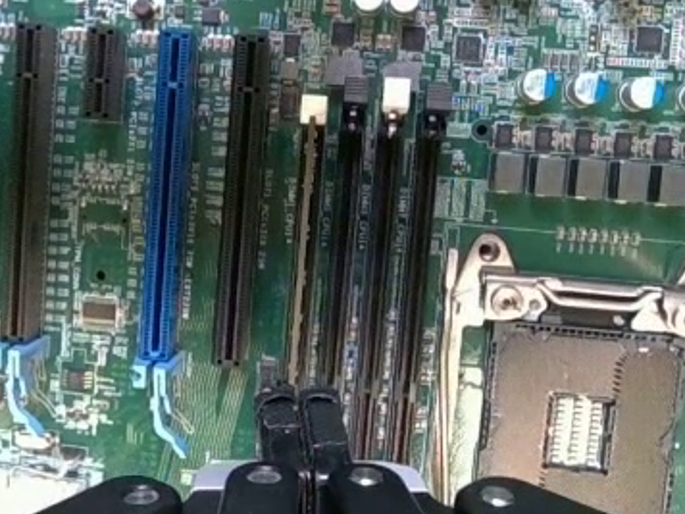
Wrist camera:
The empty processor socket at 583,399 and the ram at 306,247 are 8.5 centimetres apart.
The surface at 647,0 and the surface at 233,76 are 11.0 centimetres apart.
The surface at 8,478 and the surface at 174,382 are 5.7 centimetres apart.
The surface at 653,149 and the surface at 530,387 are 7.1 centimetres apart.
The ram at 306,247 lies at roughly 20.9 centimetres from the camera.
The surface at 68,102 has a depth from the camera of 20.6 centimetres.
